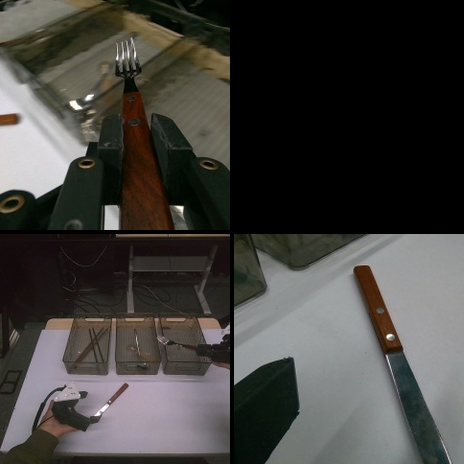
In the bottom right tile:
Prompt: Range to the knife seen at (396, 362)?
Response: ~14.7 cm

Prompt: please estimate depth for the point at (234, 346)
Response: ~16.2 cm

Prompt: Judging from the image, how far is the point at (297, 435) from the point at (235, 354)?
Response: ~7.0 cm

Prompt: How far off is the point at (235, 354) from whoever took this picture?
Response: ~15.8 cm

Prompt: Estimate how far from the lens the point at (380, 323) is.
Response: ~16.2 cm

Prompt: Which one is deeper in the image, the point at (297, 435) or the point at (391, 243)?
Response: the point at (391, 243)

Prompt: is the point at (452, 423) further away than 18 cm from cam
Return a boolean.
Response: false

Prompt: i need the depth for the point at (368, 241)
Response: ~25.3 cm

